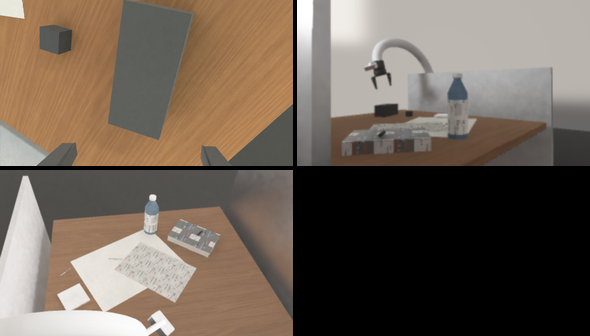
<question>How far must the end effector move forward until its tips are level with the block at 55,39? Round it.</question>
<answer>roughly 16 centimetres</answer>
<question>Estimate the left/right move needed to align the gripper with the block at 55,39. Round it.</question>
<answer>12 centimetres to the left</answer>
